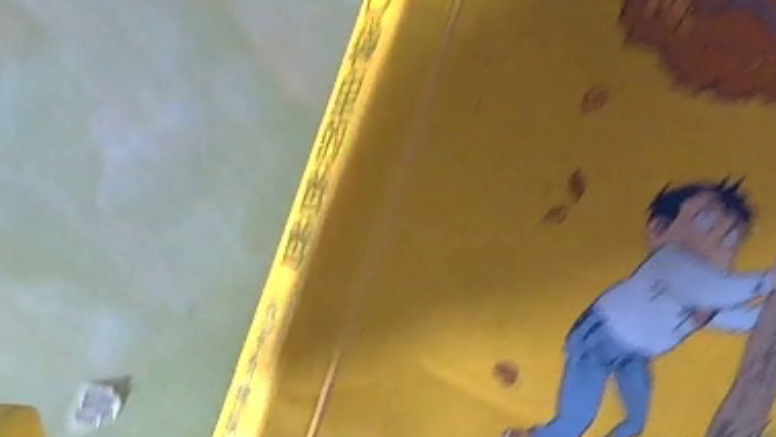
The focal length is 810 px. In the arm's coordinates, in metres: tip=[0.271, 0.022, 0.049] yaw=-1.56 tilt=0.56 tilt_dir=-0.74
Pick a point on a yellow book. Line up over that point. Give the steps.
Yellow book: pixel (692, 163)
Spot straight below the gripper: (364, 335)
Gap right in the picture ≈ 0.055 m
Gap up in the picture ≈ 0.023 m
Picture right, in the arm's axes = (cos(yaw), sin(yaw)) = (cos(-1.56), sin(-1.56)) = (0.011, -1.000)
Picture up, in the arm's axes = (-sin(yaw), cos(yaw)) = (1.000, 0.011)
Move = gap right × picture right + gap up × picture up = 0.055 × (0.011, -1.000) + 0.023 × (1.000, 0.011) = (0.024, -0.055) m
New position = tip + move = (0.271, 0.022) + (0.024, -0.055) = (0.295, -0.033) m
Distance to move = √(0.024² + (-0.055)²) = 0.060 m
Already lined up (within 0.02 m)? 0.060 ≥ 0.02, so no
